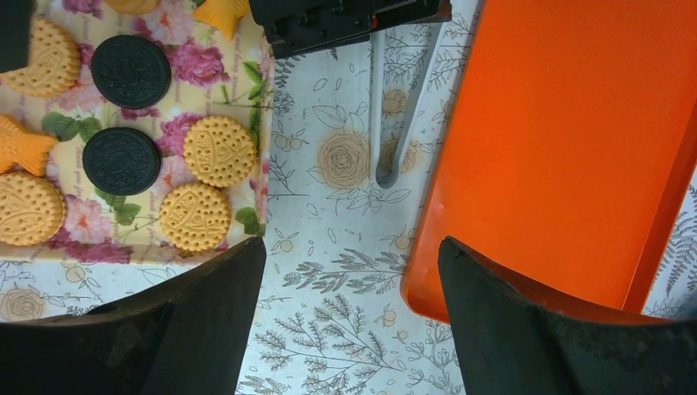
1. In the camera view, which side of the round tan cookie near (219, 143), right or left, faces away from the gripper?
Left.
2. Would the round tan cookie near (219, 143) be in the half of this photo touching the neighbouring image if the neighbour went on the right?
No.
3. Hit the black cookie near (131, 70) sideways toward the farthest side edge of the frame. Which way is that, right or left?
Right.
